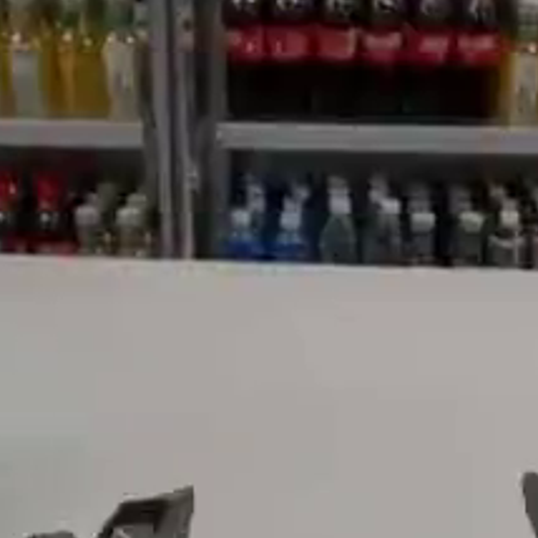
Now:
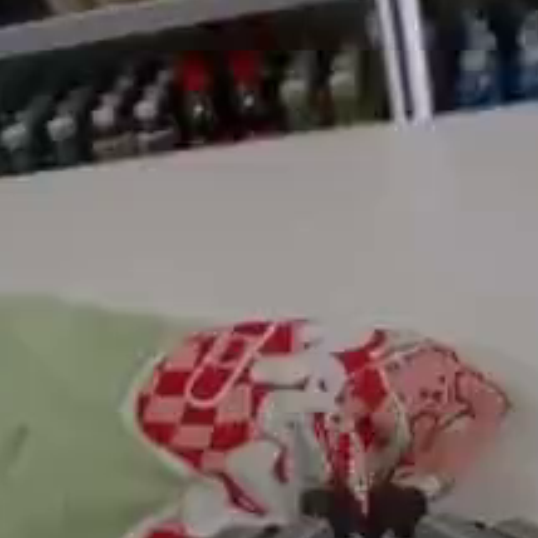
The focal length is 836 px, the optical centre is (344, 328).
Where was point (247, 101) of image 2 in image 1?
[44, 217]
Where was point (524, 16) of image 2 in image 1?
[291, 190]
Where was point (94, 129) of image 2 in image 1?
out of view
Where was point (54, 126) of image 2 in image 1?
out of view
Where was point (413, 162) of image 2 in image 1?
[51, 287]
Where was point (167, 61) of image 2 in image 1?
out of view
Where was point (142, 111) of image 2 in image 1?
out of view
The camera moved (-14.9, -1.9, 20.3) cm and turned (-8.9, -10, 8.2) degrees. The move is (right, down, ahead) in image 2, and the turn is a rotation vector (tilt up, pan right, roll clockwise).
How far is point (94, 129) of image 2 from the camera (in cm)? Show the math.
In image 1: out of view, so can't triangulate
Estimated depth ~ 124.4 cm
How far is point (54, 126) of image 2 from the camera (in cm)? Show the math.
In image 1: out of view, so can't triangulate
Estimated depth ~ 124.8 cm
